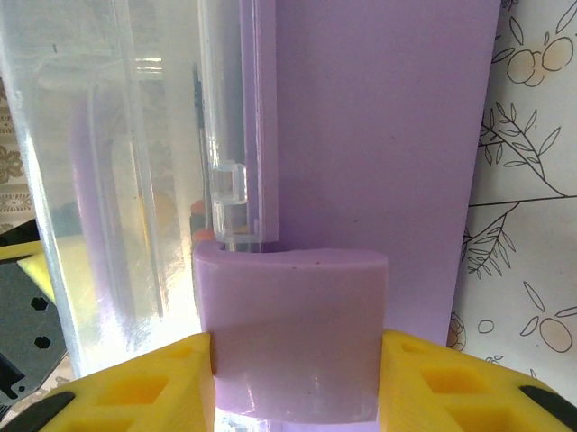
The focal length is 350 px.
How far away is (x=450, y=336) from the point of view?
0.461ft

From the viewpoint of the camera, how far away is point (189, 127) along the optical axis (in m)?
0.089

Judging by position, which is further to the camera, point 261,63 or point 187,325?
point 187,325

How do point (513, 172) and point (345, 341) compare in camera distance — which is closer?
point (345, 341)

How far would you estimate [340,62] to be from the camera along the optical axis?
0.280ft

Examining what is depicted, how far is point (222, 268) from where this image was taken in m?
0.082

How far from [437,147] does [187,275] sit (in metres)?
0.080

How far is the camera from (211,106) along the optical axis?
0.082 metres

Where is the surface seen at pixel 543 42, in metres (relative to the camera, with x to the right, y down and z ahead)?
(0.068, -0.047, 0.094)

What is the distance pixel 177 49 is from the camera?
8.4 cm

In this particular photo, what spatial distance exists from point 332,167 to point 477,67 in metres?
0.048

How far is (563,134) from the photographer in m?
0.091

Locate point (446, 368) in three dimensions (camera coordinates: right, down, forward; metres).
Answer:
(0.031, 0.031, 0.070)

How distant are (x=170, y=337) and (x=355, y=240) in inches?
2.51

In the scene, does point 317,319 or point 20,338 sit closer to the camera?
point 317,319

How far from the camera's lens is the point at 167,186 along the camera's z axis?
9.5 centimetres

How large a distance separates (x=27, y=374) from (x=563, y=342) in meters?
0.189
